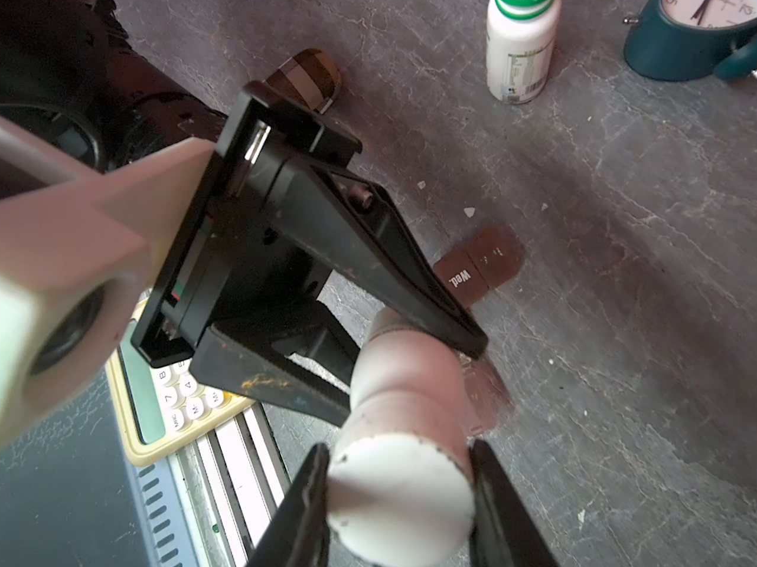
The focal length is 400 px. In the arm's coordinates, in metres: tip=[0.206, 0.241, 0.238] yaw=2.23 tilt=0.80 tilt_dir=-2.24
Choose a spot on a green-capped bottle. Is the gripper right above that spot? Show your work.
Green-capped bottle: at (522, 26)
Spot straight below the gripper: (386, 469)
Gap right in the picture ≈ 0.064 m
Gap up in the picture ≈ 0.226 m
Picture right, in the arm's axes = (cos(yaw), sin(yaw)) = (cos(2.23), sin(2.23)) = (-0.612, 0.790)
Picture up, in the arm's axes = (-sin(yaw), cos(yaw)) = (-0.790, -0.612)
Move = gap right · picture right + gap up · picture up = 0.064 · (-0.612, 0.790) + 0.226 · (-0.790, -0.612) = (-0.218, -0.088) m
Goal = tip + move = (0.206, 0.241) + (-0.218, -0.088) = (-0.012, 0.153) m
Length of the move = √((-0.218)² + (-0.088)²) = 0.235 m
Lined up (within 0.02 m)? 0.235 ≥ 0.02, so no
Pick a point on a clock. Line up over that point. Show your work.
Clock: at (708, 2)
Spot straight below the gripper: (386, 469)
Gap right in the picture ≈ 0.195 m
Gap up in the picture ≈ 0.251 m
Picture right, in the arm's axes = (cos(yaw), sin(yaw)) = (cos(2.23), sin(2.23)) = (-0.612, 0.790)
Picture up, in the arm's axes = (-sin(yaw), cos(yaw)) = (-0.790, -0.612)
Move = gap right · picture right + gap up · picture up = 0.195 · (-0.612, 0.790) + 0.251 · (-0.790, -0.612) = (-0.318, 0.000) m
Goal = tip + move = (0.206, 0.241) + (-0.318, 0.000) = (-0.112, 0.241) m
Length of the move = √((-0.318)² + 0.000²) = 0.318 m
Lined up before moving (within 0.02 m)? 0.318 ≥ 0.02, so no
